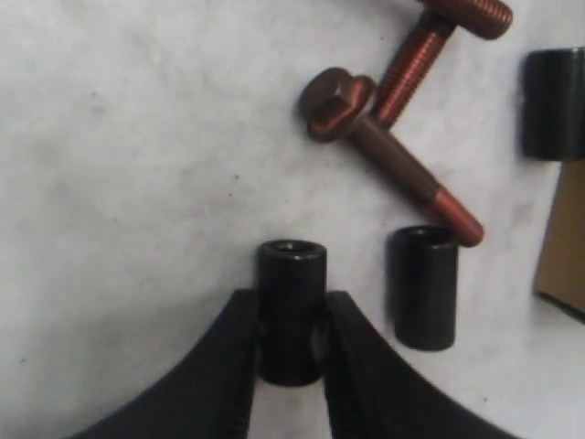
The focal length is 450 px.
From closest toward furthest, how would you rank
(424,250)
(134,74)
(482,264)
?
(134,74) < (424,250) < (482,264)

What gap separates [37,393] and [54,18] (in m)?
0.084

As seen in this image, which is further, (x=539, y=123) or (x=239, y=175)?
(x=539, y=123)

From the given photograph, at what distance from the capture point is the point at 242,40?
106mm

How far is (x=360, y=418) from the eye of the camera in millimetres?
72

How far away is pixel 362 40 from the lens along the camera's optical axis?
117mm

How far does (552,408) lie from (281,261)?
153mm

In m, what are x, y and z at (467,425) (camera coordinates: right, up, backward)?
(0.024, -0.032, -0.063)

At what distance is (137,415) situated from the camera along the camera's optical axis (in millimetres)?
64

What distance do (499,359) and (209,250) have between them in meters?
0.119

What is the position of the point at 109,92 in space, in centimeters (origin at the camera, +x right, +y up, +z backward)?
(-4.0, 2.3, -9.7)

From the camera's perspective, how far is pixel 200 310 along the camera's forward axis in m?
0.117

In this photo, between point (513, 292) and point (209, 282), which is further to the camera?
point (513, 292)

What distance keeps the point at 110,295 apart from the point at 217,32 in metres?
0.066

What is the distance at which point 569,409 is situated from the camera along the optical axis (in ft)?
0.625

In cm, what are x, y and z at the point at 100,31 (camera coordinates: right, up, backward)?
(-4.0, 3.5, -9.4)

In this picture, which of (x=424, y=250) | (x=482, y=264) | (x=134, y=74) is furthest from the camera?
(x=482, y=264)

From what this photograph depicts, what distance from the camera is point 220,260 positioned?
116 mm

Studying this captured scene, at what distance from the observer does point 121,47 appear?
0.316ft

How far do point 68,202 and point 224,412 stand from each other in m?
0.059

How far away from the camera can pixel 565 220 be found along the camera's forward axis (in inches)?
6.00
